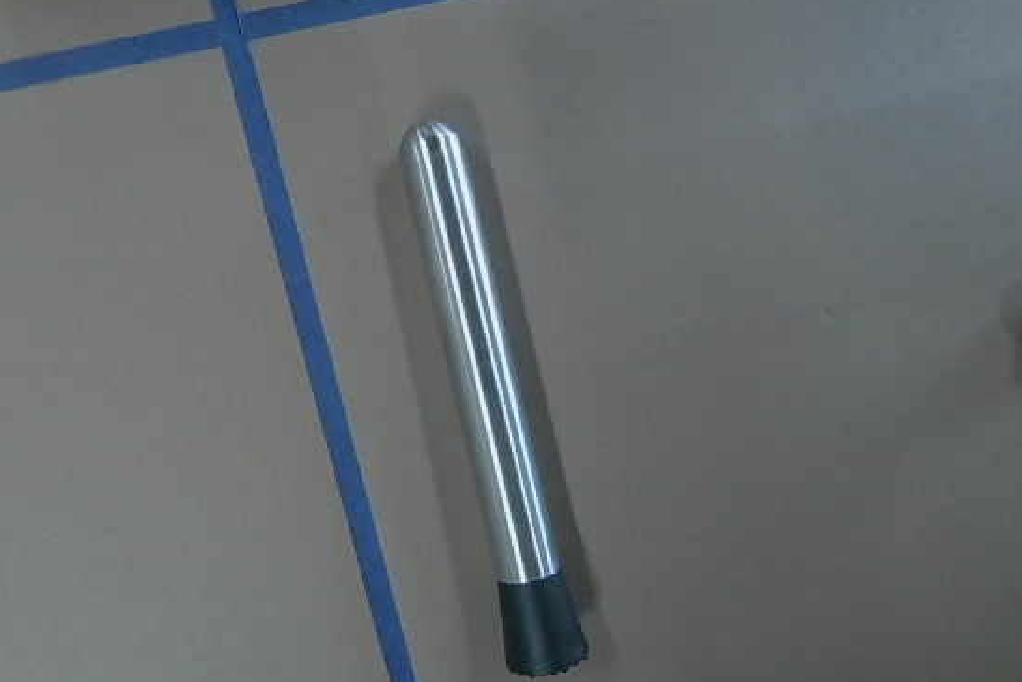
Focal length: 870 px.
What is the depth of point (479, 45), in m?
0.33
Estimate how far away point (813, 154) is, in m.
0.35
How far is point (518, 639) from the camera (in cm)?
32.4
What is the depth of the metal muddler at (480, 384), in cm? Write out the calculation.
Real size ≈ 20.6 cm
Edges: (416, 126), (551, 671)
Size in pixels = √((551 − 416)² + (671 − 126)²) = 561 px
Distance = focal length × real size ÷ size in pixels = 870 × 20.6 ÷ 561 = 31.9 cm
